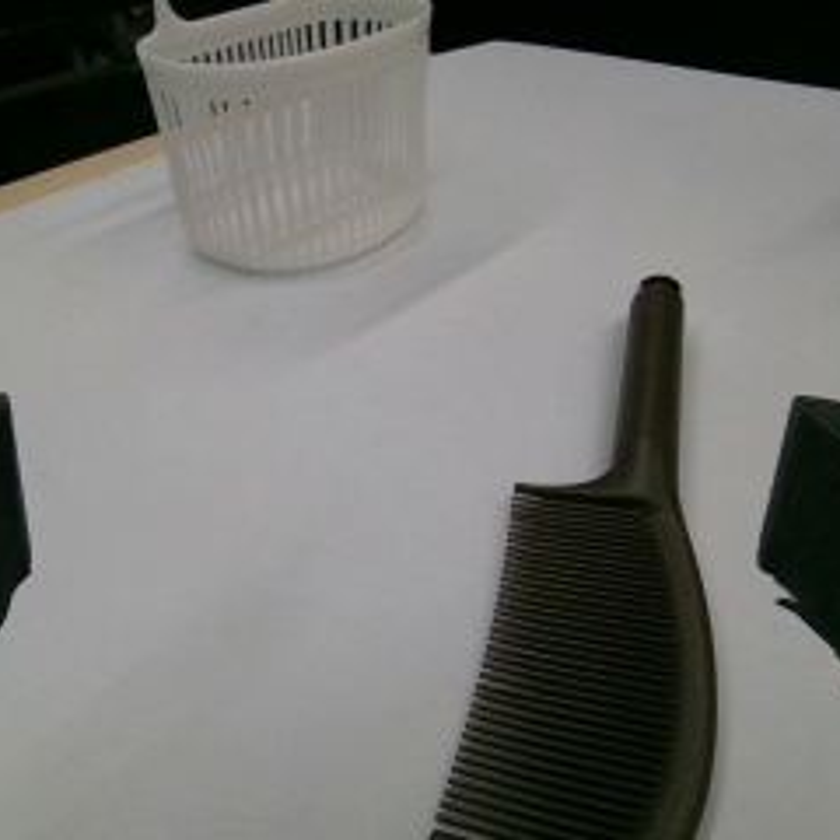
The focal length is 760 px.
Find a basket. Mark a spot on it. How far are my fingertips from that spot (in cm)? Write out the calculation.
Where the fingertips would meet: pixel (407, 433), depth ~ 11.2 cm
Basket: pixel (292, 78), depth ~ 28.6 cm
Ahead = object depth - fingertip depth = 28.6 - 11.2 = 17.4 cm
Right of the fingertips ~ -2.8 cm
Down from the fingertips ~ -13.1 cm
Total distance = sqrt(ahead**2 + right**2 + down**2) = sqrt(17.4**2 + (-2.8)**2 + (-13.1)**2) = 22.0 cm
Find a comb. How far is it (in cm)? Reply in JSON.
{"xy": [589, 729], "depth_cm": 16.4}
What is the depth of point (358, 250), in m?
0.352
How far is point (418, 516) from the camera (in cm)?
22.6
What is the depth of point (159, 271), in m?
0.359
